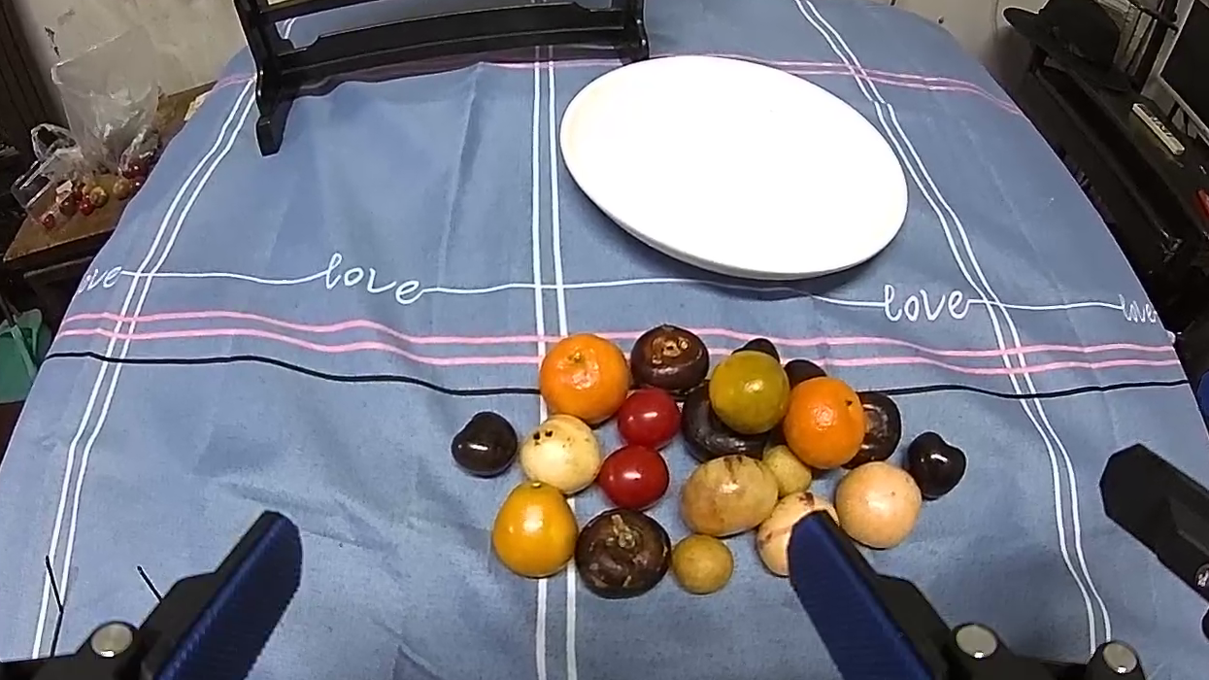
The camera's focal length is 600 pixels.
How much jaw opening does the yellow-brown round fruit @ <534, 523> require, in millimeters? approximately 37 millimeters
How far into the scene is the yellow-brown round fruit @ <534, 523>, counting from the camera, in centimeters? approximately 25.0 centimeters
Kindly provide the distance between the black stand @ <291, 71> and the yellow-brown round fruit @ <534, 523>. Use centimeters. approximately 47.6 centimeters
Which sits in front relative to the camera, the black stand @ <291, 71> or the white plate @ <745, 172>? the white plate
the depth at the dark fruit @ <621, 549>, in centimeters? approximately 25.2 centimeters
